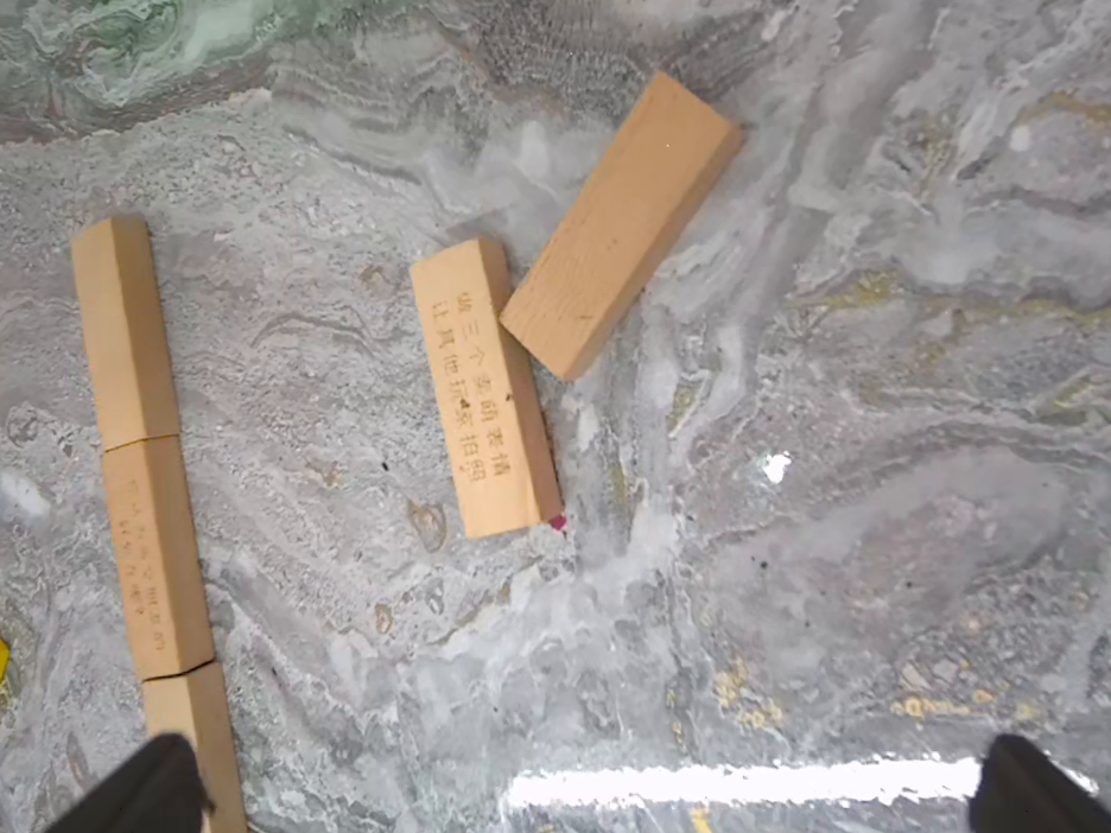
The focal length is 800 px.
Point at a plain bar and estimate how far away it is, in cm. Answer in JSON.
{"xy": [621, 227], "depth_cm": 20.2}
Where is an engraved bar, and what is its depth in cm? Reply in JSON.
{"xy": [484, 387], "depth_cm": 21.9}
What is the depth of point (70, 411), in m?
0.31
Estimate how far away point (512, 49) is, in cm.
23.2
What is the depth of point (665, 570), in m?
0.21
